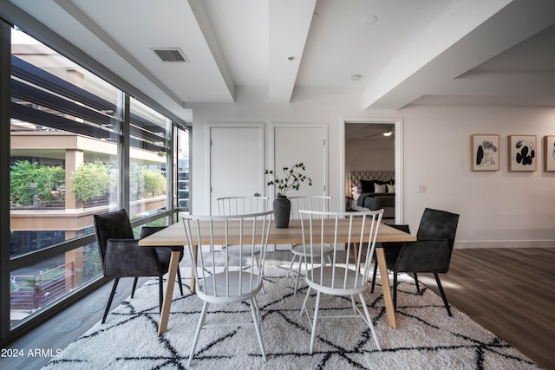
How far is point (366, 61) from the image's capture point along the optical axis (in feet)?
9.82

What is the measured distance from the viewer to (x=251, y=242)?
1645mm

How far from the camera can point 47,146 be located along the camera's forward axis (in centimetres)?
198

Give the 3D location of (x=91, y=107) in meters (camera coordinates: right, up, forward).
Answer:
(-1.97, 0.83, 2.52)

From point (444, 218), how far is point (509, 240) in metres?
3.07

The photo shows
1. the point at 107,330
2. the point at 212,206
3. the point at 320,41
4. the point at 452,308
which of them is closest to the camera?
the point at 107,330

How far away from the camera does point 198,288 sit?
1.53 m

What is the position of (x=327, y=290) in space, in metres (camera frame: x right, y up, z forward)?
(0.32, -0.69, 1.54)

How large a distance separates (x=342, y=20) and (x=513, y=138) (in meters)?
3.90

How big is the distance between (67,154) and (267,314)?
2.31 m

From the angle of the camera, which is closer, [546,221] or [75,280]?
[75,280]

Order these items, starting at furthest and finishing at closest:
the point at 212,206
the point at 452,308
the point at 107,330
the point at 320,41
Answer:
the point at 212,206, the point at 320,41, the point at 452,308, the point at 107,330

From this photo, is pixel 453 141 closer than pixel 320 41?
No

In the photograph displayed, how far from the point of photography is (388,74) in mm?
3070

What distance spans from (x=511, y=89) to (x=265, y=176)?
11.8 feet

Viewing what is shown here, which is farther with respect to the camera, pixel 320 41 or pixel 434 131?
pixel 434 131

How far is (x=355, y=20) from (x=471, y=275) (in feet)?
10.1

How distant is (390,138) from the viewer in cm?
740

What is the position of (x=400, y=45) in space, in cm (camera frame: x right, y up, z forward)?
(134, 153, 260)

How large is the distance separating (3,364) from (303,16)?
10.1ft

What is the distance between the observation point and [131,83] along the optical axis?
2.99m

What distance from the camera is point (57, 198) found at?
2.09 m

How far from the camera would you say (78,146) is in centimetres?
232
